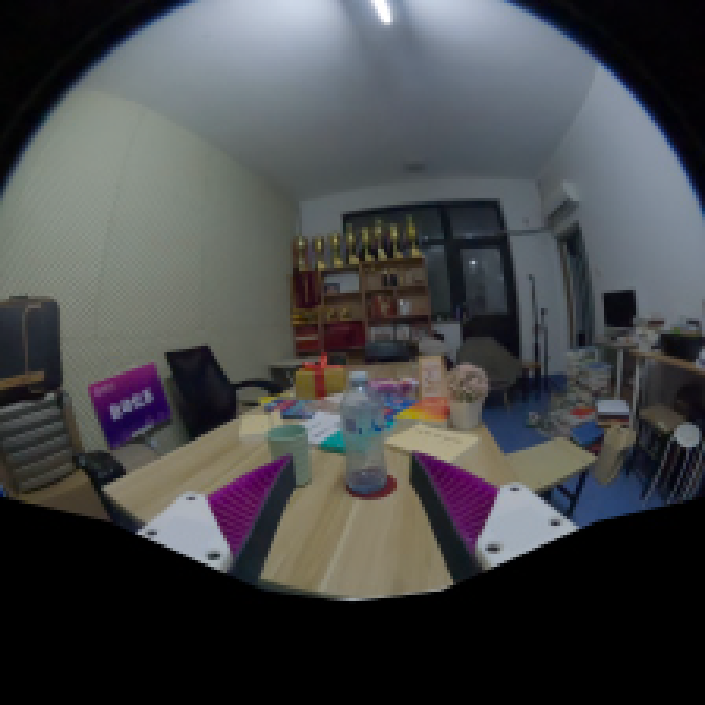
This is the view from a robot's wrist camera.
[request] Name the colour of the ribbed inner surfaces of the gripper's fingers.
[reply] Purple.
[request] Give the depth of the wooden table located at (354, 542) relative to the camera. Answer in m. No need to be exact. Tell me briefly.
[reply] Somewhere near 0.3 m.
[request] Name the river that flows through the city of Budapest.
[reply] The Danube flows through Budapest.
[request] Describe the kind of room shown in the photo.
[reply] It is a cluttered office-like room with desks, chairs and shelves.
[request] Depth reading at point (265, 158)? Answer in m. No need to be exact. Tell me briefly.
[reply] Roughly 2.5 m.
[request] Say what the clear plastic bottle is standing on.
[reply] The bottle is standing on a dark red round coaster.
